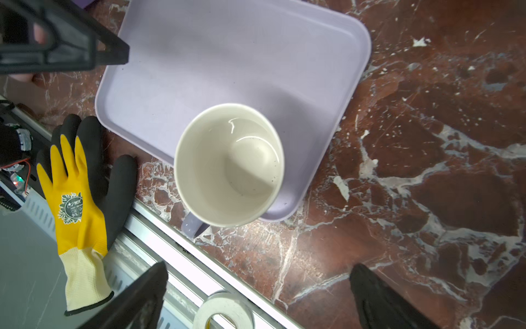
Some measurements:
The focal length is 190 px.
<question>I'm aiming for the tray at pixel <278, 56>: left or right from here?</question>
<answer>right</answer>
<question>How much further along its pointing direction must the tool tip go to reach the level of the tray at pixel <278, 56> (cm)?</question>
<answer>18.7 cm</answer>
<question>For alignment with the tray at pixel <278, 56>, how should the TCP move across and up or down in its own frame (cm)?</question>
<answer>3.0 cm right / 9.6 cm up</answer>
